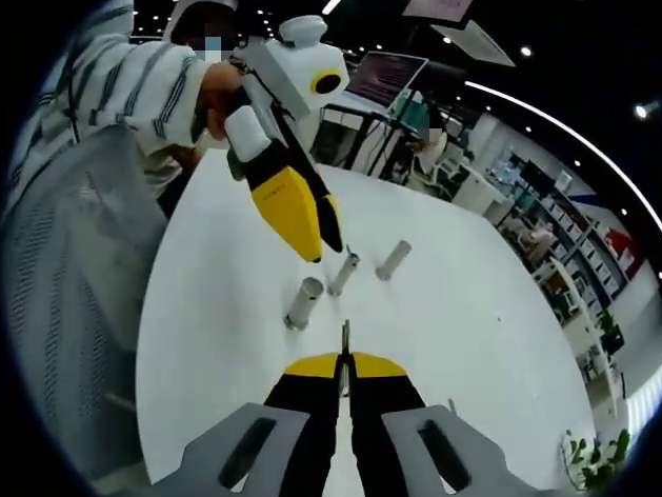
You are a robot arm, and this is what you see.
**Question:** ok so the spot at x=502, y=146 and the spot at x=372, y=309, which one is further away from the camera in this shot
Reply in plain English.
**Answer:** As for the spot at x=502, y=146 and the spot at x=372, y=309, the farther away is the spot at x=502, y=146.

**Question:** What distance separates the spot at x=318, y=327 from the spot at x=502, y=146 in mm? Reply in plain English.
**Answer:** The segment joining the spot at x=318, y=327 and the spot at x=502, y=146 has a length of 6018mm.

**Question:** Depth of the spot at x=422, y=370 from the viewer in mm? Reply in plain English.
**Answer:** From the lens, the spot at x=422, y=370 is about 229mm away.

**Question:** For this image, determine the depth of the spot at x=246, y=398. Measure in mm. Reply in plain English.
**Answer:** The depth of the spot at x=246, y=398 is 151mm.

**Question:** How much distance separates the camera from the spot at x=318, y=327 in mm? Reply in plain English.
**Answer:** Seen from the camera, the spot at x=318, y=327 lies at a depth of 231mm.

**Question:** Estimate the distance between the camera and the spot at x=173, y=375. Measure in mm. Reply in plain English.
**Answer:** The spot at x=173, y=375 has a depth from the camera of 135mm.

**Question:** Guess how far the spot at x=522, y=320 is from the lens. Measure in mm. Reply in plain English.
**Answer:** The camera sees the spot at x=522, y=320 at a depth of 398mm.

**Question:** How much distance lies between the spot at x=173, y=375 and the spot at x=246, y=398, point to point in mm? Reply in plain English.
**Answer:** A string stretched from the spot at x=173, y=375 to the spot at x=246, y=398 would measure 71mm.

